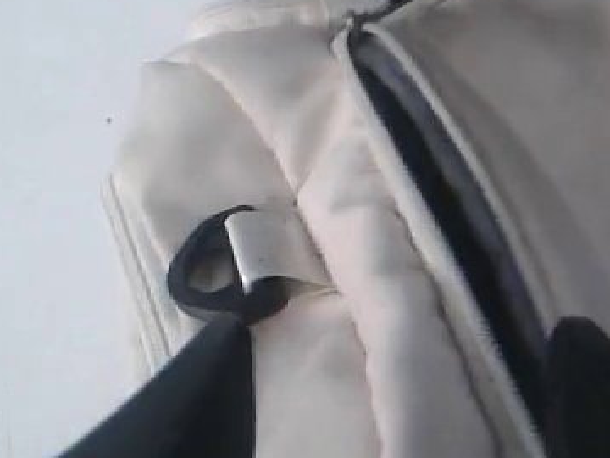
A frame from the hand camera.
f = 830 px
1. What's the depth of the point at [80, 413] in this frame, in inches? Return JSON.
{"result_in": 15.2}
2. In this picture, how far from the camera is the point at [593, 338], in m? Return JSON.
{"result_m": 0.107}
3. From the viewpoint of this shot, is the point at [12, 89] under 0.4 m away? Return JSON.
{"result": false}
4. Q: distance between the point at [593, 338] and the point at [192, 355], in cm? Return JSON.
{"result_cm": 5.1}
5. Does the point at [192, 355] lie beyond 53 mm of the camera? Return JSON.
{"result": true}
